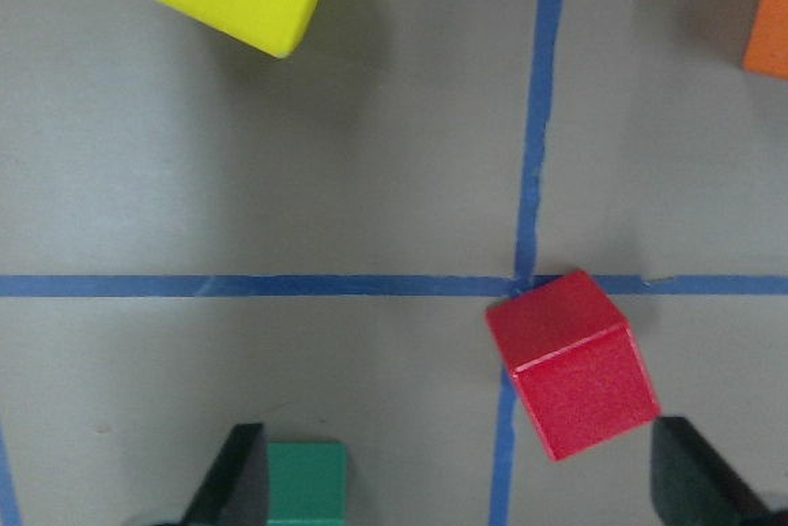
The z-distance from the camera to the red block located at (x=566, y=342) is 0.241 m.
The true width of the red block located at (x=566, y=342) is 0.048 m.
